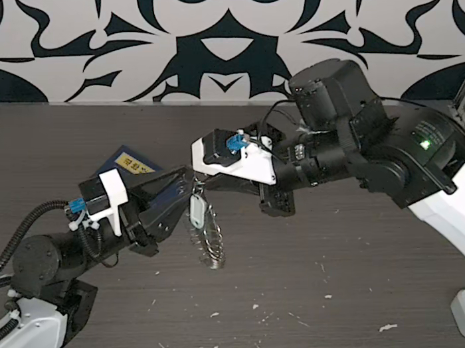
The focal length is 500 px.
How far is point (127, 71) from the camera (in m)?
1.19
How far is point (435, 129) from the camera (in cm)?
44.8
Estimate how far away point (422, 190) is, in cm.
43.7
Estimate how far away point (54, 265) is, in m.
0.55
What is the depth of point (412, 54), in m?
1.17
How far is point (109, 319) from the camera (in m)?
0.89
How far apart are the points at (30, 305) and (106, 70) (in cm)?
70.6
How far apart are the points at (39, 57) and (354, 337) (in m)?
0.89
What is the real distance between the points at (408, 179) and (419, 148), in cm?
2.9
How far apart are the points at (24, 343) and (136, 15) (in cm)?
74.5
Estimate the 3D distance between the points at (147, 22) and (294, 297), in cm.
64.8
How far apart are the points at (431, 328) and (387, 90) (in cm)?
59.6
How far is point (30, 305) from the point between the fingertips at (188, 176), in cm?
24.2
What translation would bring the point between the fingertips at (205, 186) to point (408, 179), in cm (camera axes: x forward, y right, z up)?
-18.2, 17.5, 1.7
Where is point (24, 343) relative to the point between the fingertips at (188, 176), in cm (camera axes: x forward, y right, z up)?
-8.8, -17.4, -17.7
